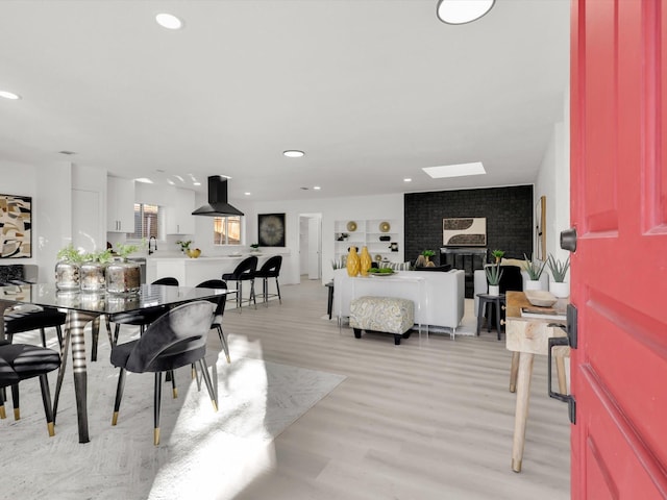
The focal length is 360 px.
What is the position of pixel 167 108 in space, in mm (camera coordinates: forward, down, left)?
(3369, -1317, 1551)

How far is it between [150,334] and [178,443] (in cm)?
65

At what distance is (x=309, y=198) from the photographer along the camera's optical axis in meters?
10.2

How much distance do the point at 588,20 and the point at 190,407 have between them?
2812mm

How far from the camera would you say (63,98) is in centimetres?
314

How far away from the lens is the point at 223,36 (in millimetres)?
2221

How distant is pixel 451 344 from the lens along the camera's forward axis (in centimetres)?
411

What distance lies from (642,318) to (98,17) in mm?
2704

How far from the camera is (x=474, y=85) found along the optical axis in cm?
291

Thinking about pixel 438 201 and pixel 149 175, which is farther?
pixel 438 201

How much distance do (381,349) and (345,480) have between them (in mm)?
2227

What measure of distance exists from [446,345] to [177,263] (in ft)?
14.7

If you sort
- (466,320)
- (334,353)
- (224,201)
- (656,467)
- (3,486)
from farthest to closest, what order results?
(224,201) > (466,320) > (334,353) > (3,486) > (656,467)

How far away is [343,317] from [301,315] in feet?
3.06

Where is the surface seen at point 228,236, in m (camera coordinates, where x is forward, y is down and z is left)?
(10.32, -0.37, 2.99)

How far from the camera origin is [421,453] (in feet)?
6.40

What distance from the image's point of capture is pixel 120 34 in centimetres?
219

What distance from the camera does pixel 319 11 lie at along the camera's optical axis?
1977 millimetres

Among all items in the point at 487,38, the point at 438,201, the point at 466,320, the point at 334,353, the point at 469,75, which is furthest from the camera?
the point at 438,201

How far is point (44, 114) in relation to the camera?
3516 mm

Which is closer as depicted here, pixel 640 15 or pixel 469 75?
pixel 640 15

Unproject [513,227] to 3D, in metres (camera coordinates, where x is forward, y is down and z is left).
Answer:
(8.09, -0.50, -4.03)

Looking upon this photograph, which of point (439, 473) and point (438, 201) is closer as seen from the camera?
point (439, 473)
